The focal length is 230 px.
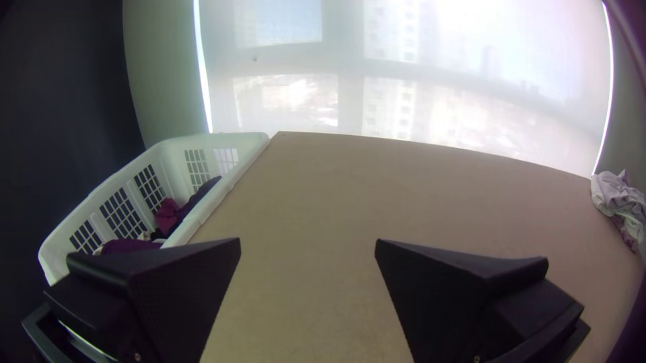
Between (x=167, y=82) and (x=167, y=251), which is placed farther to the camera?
(x=167, y=82)

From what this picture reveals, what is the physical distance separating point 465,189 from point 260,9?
0.768m

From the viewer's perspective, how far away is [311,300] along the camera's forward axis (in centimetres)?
20.7

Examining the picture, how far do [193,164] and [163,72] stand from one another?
0.564m

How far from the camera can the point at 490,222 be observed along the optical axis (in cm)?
27.0

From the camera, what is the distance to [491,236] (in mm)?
247

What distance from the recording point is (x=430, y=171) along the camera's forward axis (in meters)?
0.403

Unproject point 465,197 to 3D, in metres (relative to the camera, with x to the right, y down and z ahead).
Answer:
(0.266, 0.020, 0.324)

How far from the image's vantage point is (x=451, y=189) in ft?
1.135

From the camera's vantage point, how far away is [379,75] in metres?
0.638

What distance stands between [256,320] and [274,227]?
132 millimetres

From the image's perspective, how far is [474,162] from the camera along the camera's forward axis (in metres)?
0.431

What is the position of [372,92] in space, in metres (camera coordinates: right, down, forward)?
(0.208, -0.297, 0.673)

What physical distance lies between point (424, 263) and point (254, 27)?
0.812m

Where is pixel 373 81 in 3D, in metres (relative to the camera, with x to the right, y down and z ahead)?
(0.207, -0.329, 0.652)

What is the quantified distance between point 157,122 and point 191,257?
47.71 inches

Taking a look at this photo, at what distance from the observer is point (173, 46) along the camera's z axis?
2.408 feet

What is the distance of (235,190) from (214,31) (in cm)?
67.1

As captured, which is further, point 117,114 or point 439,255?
point 117,114

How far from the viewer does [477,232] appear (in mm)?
257

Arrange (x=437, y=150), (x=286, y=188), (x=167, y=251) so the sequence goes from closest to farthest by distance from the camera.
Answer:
(x=167, y=251)
(x=286, y=188)
(x=437, y=150)

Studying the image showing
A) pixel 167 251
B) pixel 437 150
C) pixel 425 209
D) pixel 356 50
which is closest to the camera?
pixel 167 251
